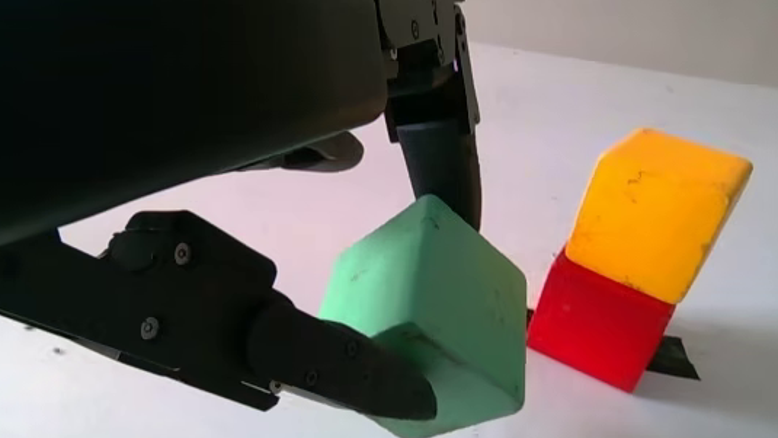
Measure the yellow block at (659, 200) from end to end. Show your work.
Actual size: about 6.0 cm
Endpoints: (625, 283), (685, 141)
Size in the image = sqrt((685 - 625)^2 + (283 - 141)^2) = 154 px
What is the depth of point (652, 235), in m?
0.204
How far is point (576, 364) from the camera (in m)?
0.239
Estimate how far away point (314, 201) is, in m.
0.355
